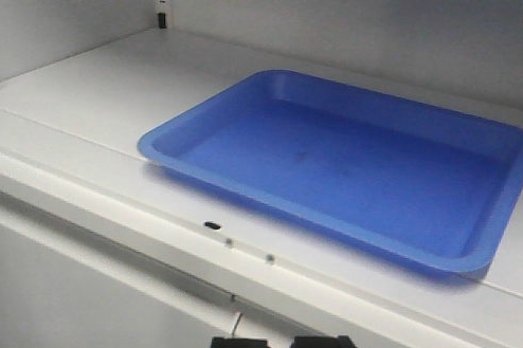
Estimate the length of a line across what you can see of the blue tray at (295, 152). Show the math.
Real size ~ 32.9 cm
Edge pixels: (170, 120), (512, 208)
Size in pixels = sqrt((512 - 170)**2 + (208 - 120)**2) = 353 px
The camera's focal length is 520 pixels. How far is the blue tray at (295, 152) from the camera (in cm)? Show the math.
Depth = focal length * real size / size in pixels = 520 * 32.9 / 353 = 48.5 cm
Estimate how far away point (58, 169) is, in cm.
50.2
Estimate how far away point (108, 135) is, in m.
0.56
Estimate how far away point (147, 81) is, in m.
0.69
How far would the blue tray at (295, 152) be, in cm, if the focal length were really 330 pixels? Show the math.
Depth = focal length * real size / size in pixels = 330 * 32.9 / 353 = 30.8 cm
